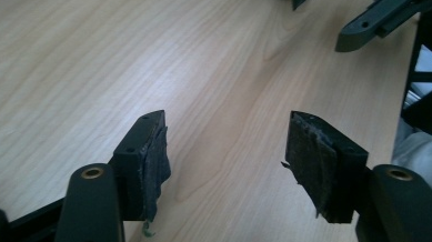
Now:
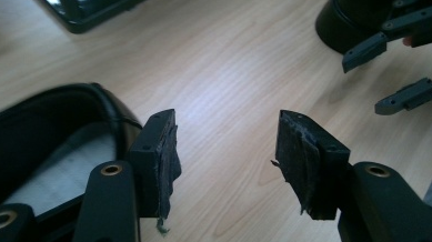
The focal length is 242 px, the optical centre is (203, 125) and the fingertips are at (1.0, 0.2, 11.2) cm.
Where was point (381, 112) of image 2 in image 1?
[343, 48]
